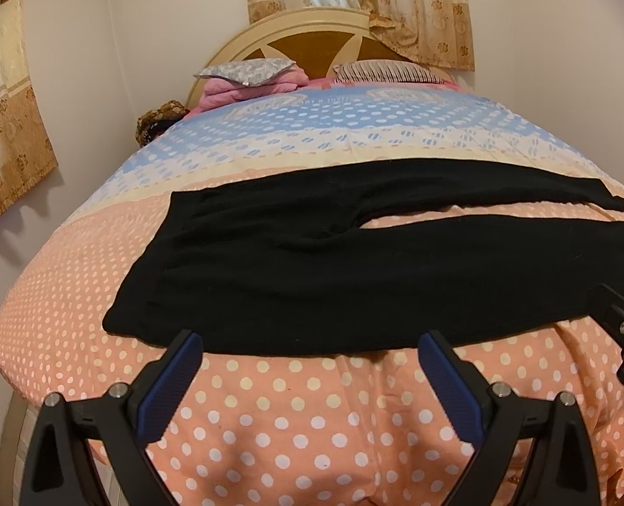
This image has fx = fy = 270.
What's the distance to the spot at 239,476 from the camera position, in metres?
0.125 metres, roughly.
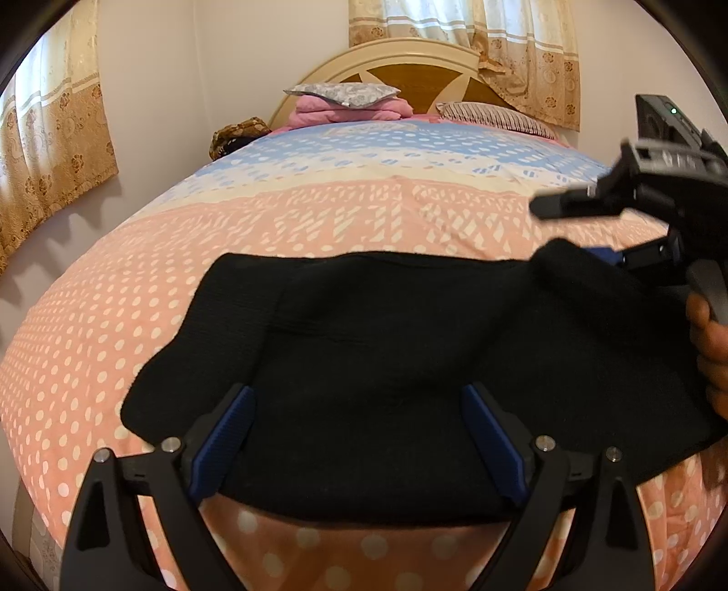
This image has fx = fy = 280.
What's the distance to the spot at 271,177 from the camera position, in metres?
0.365 metres, roughly.
